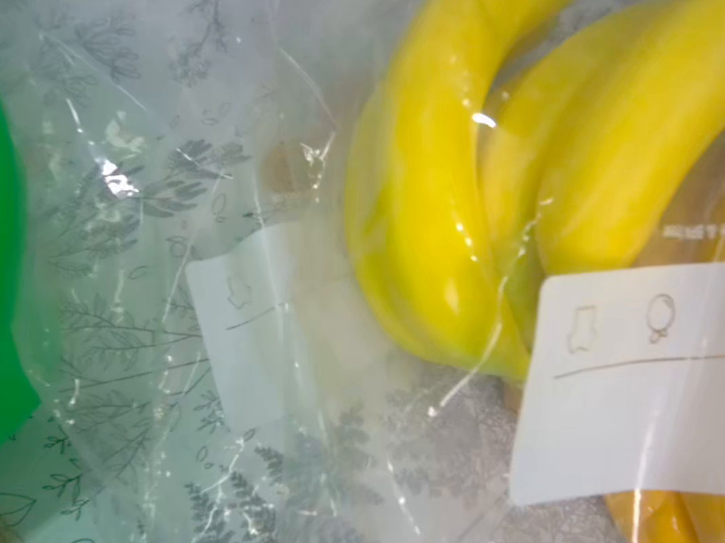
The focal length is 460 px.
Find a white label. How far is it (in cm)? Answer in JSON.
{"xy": [712, 375], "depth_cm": 11.2}
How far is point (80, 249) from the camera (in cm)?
17.5
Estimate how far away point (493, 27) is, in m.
0.140
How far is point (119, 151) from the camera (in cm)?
18.7
